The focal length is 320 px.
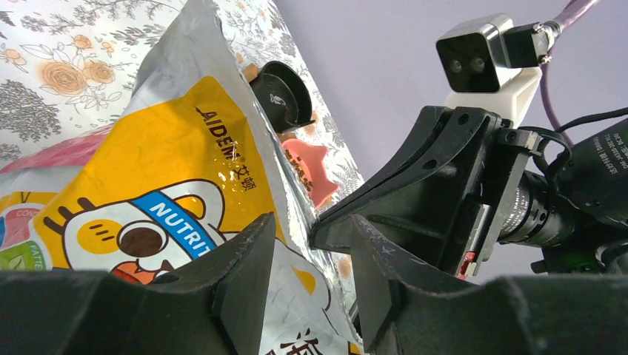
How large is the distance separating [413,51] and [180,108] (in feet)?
2.05

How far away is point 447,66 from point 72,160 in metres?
0.24

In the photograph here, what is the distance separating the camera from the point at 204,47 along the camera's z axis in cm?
15.3

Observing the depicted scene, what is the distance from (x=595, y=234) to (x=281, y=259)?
0.752 ft

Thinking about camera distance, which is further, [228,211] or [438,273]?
[228,211]

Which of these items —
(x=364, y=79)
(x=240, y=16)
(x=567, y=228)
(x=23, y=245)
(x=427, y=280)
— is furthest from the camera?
(x=364, y=79)

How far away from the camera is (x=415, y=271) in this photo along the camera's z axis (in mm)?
81

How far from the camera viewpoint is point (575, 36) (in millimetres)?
553

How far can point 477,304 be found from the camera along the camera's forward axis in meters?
0.04

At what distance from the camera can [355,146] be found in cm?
81.0

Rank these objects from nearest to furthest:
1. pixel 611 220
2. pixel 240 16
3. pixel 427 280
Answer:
pixel 427 280
pixel 611 220
pixel 240 16

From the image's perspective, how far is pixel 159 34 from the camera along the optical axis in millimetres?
462

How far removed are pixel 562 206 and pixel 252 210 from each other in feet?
0.70

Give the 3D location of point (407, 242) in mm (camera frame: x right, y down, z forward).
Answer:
(55, 37, 189)

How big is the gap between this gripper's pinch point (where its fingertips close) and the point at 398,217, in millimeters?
61

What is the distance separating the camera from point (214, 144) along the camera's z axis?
0.558ft

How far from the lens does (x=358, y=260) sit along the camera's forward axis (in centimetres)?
11.3

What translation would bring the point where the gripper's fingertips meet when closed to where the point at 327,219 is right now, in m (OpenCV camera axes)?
(0.009, 0.003, 0.028)

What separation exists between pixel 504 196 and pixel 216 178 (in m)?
0.16

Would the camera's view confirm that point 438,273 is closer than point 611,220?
Yes

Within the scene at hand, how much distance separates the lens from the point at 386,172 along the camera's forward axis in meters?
0.19

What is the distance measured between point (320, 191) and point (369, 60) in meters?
0.34

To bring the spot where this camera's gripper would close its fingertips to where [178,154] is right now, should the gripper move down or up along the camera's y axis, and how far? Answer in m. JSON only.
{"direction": "up", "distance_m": 0.032}

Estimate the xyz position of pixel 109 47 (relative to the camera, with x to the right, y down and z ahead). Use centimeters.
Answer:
(-26.1, -16.9, 39.9)

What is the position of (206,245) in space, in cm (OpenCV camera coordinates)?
(-6.7, 4.0, 19.5)

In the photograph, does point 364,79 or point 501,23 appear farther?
point 364,79

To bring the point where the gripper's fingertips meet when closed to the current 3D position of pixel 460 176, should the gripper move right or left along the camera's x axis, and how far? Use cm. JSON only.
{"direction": "right", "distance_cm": 8.3}
